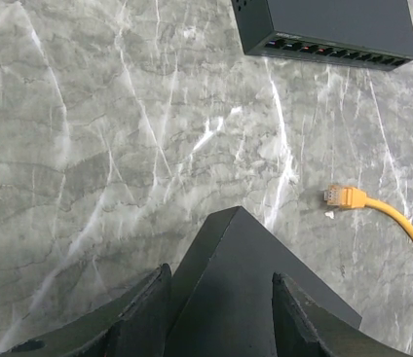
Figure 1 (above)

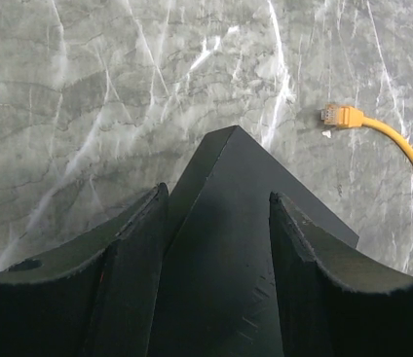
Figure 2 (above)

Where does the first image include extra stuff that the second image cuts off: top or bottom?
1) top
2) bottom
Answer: 1
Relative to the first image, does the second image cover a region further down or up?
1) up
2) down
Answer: 2
